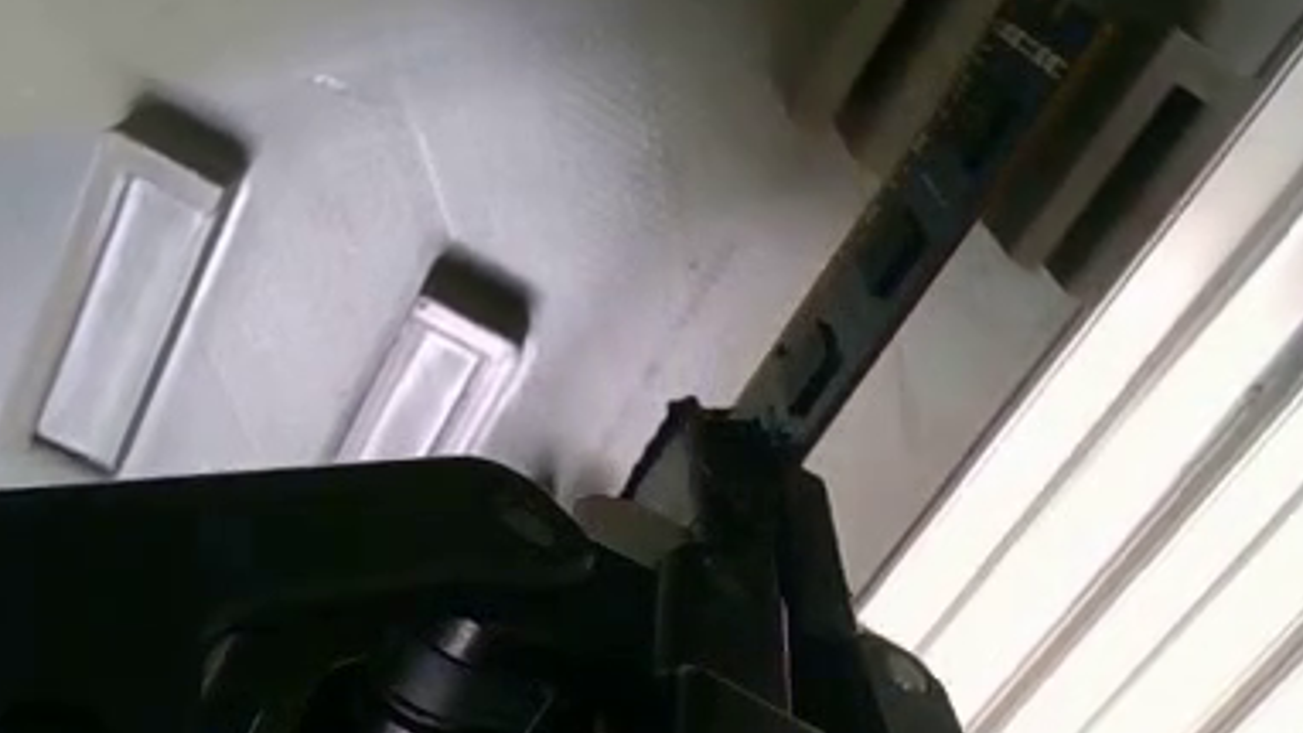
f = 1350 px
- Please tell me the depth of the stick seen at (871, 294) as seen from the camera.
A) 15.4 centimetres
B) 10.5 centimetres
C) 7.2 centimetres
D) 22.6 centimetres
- A
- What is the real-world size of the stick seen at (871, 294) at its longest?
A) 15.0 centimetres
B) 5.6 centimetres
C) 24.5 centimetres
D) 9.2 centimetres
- B
